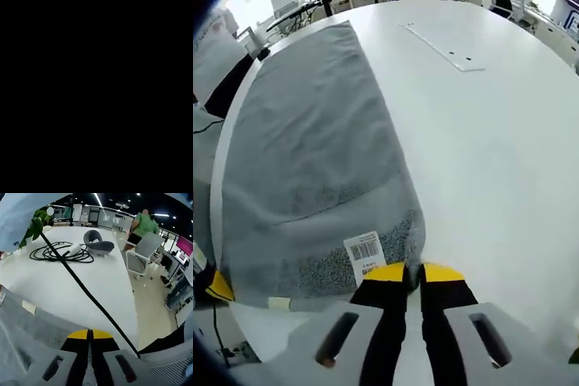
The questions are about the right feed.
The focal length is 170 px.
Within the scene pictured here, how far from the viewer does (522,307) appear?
0.358ft

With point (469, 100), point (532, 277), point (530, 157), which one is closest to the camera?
point (532, 277)

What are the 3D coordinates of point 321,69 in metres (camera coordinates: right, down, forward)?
(-0.127, -0.220, 0.230)

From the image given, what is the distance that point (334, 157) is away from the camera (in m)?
0.171

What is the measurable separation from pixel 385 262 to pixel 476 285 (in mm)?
95

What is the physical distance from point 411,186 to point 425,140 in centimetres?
5.6

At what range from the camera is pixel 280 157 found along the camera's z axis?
0.596 ft

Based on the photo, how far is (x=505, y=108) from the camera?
172 mm

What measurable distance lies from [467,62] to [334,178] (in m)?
0.288

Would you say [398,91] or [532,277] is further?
[398,91]

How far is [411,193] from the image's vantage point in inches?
6.10

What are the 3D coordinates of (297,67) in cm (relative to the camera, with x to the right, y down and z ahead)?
(-19.6, -25.4, 24.5)

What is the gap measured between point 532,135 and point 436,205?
6.89 inches

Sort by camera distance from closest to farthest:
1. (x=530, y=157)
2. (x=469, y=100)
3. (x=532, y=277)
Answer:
(x=532, y=277), (x=530, y=157), (x=469, y=100)

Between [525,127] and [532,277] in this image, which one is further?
[525,127]

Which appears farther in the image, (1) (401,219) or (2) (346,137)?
(2) (346,137)

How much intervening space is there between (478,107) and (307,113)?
23.1 cm

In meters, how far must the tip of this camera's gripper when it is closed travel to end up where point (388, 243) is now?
0.029

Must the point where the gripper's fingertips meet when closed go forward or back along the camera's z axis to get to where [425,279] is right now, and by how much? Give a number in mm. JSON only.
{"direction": "back", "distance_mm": 42}

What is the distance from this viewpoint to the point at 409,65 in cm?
21.5

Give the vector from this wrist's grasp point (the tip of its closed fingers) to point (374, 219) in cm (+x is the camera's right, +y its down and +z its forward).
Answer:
(-3.8, -2.9, 1.4)

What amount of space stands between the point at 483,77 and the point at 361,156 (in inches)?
9.11

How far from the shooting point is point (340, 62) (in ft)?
0.778

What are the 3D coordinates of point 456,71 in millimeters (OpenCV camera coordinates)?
(105, -195, 200)

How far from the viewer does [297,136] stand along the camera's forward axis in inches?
7.36

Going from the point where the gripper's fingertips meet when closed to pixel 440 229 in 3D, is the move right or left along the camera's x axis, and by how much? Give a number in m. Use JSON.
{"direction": "right", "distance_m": 0.021}

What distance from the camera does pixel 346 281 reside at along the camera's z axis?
0.127m
